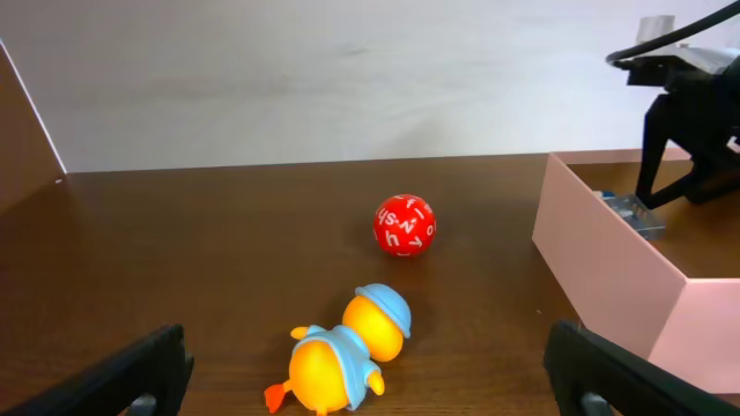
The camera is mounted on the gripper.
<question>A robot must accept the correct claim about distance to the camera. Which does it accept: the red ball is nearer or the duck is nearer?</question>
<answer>The duck is nearer.</answer>
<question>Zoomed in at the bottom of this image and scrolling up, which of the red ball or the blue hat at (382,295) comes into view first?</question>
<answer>The blue hat.</answer>
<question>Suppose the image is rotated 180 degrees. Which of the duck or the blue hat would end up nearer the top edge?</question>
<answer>The duck.</answer>
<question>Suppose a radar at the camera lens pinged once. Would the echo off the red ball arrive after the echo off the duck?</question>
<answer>Yes.</answer>
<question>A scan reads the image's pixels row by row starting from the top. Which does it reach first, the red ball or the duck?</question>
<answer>The red ball.</answer>
